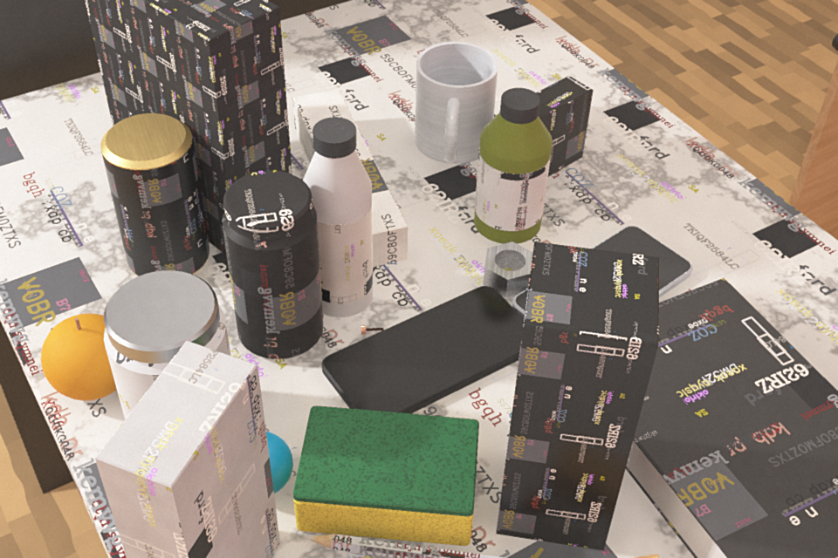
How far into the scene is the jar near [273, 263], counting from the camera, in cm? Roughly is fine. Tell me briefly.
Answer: Roughly 72 cm from the viewpoint.
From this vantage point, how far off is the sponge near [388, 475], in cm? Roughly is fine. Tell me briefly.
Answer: 67 cm.
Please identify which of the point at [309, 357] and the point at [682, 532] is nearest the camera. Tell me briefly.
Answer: The closer one is the point at [682, 532].
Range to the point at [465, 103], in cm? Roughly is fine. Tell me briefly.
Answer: Roughly 92 cm.
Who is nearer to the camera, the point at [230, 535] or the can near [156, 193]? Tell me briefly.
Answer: Closer: the point at [230, 535]
